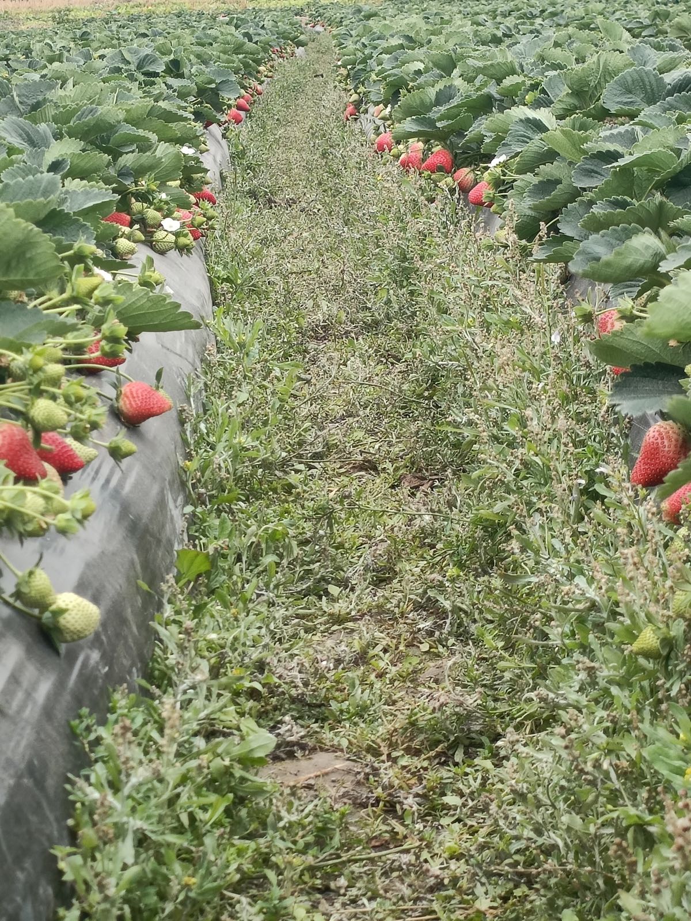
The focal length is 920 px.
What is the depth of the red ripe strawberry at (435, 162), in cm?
578.5
